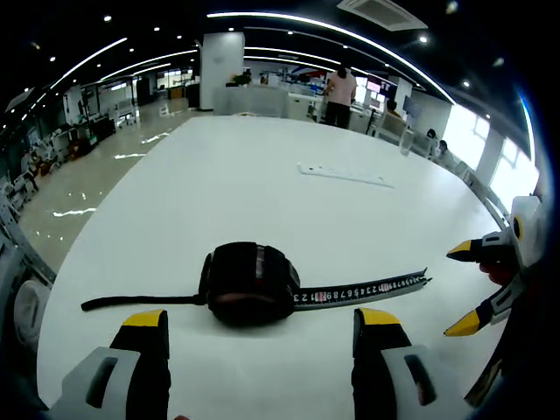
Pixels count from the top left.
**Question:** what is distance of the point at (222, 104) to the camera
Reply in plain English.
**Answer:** It's about 0.855 meters away.

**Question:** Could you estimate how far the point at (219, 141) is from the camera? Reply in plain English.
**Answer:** 0.533 meters.

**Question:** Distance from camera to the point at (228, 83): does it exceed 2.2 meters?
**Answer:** yes

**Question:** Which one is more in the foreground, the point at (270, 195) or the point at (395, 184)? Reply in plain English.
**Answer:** It looks like the point at (270, 195) is nearer.

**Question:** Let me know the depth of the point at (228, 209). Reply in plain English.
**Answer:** I'd say 0.305 meters.

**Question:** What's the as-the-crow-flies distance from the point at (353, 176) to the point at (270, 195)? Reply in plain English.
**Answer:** I get 0.259 meters.

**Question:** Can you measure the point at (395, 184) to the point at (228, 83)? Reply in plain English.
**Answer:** Just about 5.441 meters.

